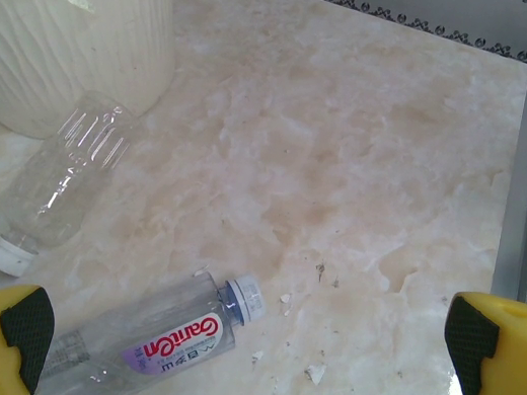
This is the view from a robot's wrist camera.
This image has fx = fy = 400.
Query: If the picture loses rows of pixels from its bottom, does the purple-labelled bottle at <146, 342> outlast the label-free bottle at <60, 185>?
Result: No.
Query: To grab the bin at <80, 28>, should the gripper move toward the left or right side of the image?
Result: Left.
